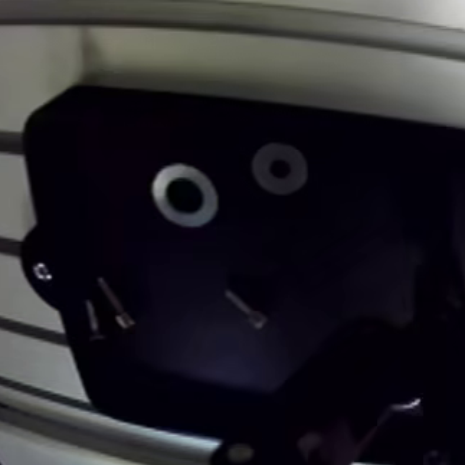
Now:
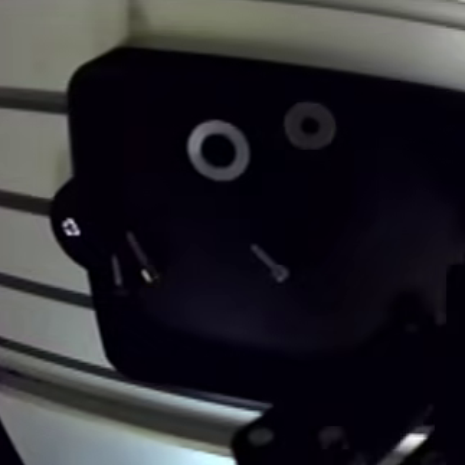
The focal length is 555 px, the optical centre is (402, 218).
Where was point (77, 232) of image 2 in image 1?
[48, 276]
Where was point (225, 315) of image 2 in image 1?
[205, 359]
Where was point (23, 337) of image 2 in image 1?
[7, 373]
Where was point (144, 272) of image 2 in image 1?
[119, 319]
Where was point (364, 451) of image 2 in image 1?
on the gripper
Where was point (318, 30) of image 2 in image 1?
[285, 63]
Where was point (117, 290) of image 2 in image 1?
[93, 335]
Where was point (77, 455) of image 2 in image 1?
out of view
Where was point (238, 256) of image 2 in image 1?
[213, 302]
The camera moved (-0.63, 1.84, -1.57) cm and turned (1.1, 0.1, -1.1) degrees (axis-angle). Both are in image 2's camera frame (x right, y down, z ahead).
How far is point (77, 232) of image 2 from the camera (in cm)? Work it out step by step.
Same point in image 1: (48, 276)
Lens distortion: too large to triangulate
Depth ≈ 19.9 cm
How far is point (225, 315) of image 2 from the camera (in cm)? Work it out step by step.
Same point in image 1: (205, 359)
Lens distortion: too large to triangulate
Depth ≈ 22.3 cm
